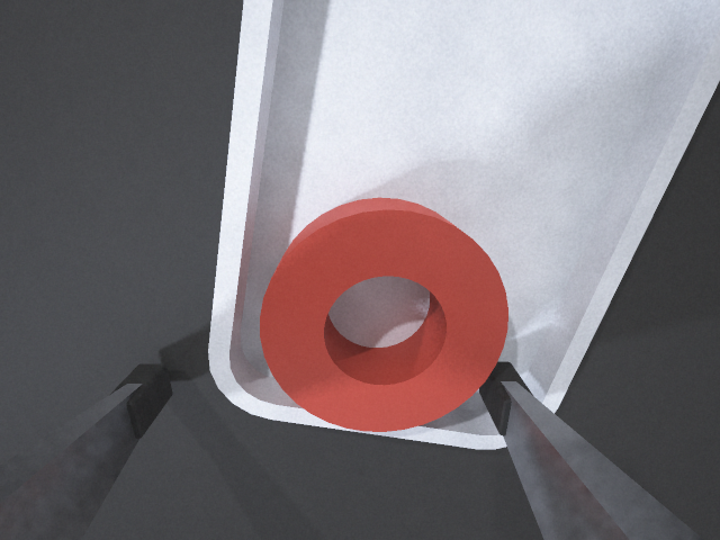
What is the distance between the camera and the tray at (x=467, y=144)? About 97 mm
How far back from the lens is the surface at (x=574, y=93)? About 94 mm
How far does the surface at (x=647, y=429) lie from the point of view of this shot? About 138 mm
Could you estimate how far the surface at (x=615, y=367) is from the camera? About 127 mm
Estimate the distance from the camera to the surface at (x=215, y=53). About 90 mm
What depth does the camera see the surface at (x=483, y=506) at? About 148 mm
